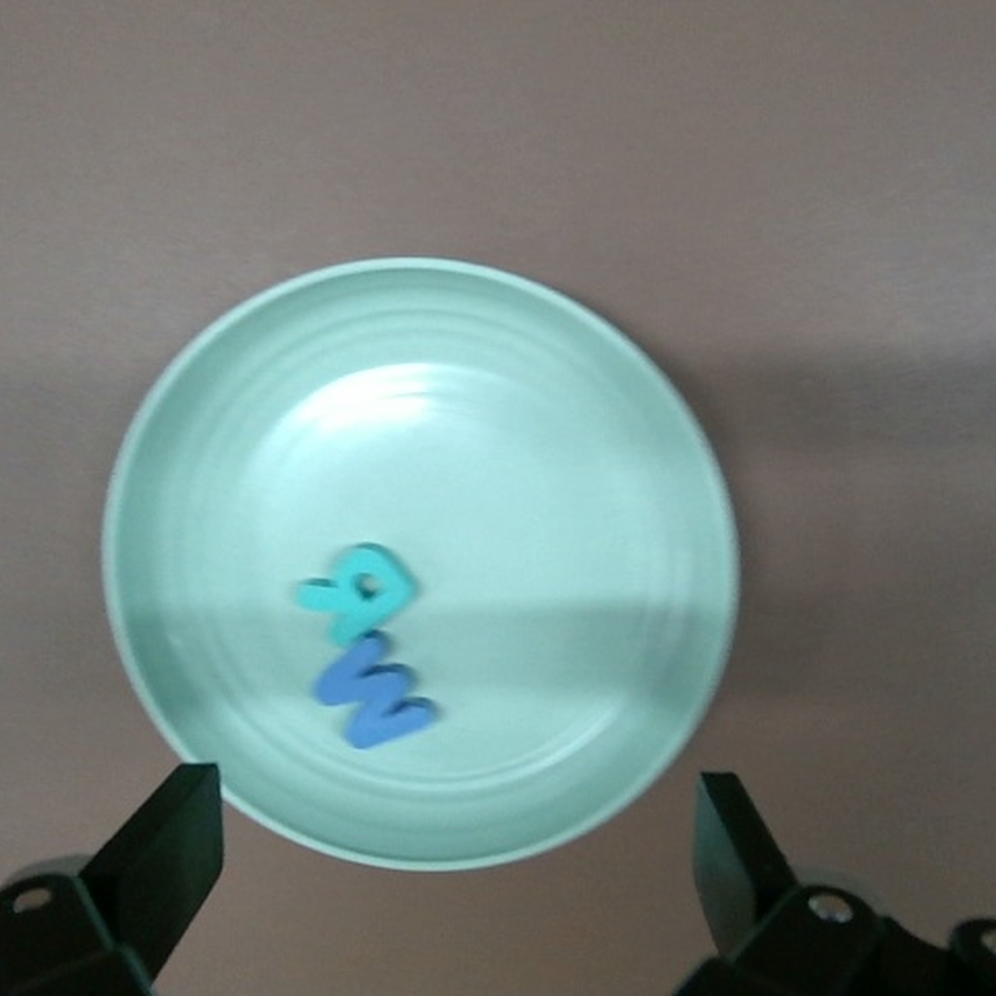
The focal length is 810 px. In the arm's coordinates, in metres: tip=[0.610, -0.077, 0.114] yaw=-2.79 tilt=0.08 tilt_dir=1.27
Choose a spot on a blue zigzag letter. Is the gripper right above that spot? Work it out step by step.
Blue zigzag letter: at (368, 683)
Where the gripper would land: (496, 637)
Gap right in the picture ~ -0.044 m
Gap up in the picture ~ -0.015 m
Picture right, in the arm's axes = (cos(yaw), sin(yaw)) = (cos(-2.79), sin(-2.79)) = (-0.939, -0.344)
Picture up, in the arm's axes = (-sin(yaw), cos(yaw)) = (0.344, -0.939)
Move = gap right * picture right + gap up * picture up = -0.044 * (-0.939, -0.344) + (-0.015) * (0.344, -0.939) = (0.036, 0.029) m
Target = tip + move = (0.610, -0.077) + (0.036, 0.029) = (0.646, -0.048) m
Length of the move = sqrt(0.036**2 + 0.029**2) = 0.046 m
Lined up (within 0.02 m)? 0.046 >= 0.02, so no
